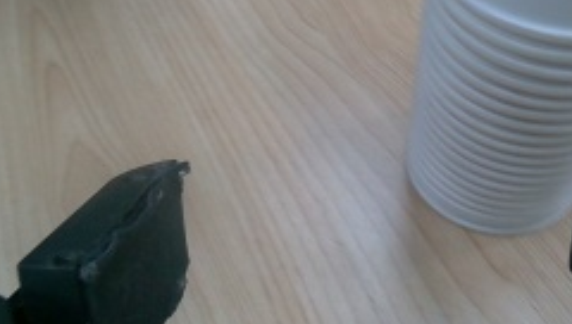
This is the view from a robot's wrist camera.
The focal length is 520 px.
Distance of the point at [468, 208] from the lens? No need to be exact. about 18cm
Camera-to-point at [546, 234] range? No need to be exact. about 19cm
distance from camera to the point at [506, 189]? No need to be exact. about 17cm
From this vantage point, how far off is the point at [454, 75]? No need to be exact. about 14cm
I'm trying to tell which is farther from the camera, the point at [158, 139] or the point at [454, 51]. the point at [158, 139]
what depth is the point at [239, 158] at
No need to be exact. about 23cm
